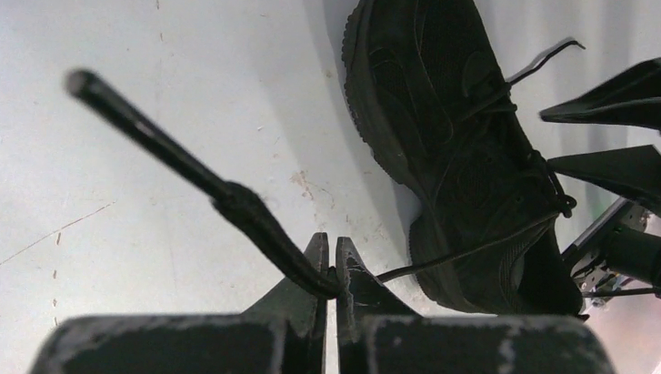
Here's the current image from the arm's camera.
Query: Quick one: depth of the surface at (545, 136)?
Result: 16 in
Query: Guess how far the surface at (462, 157) is from the lens.
Result: 9 in
Query: How far from the camera would you say the surface at (545, 25) is?
Result: 14 in
Query: which one is more distant the surface at (520, 92) or the surface at (629, 189)
Result: the surface at (520, 92)
Query: Looking at this photo, what's the depth of the surface at (232, 296)?
Result: 10 in
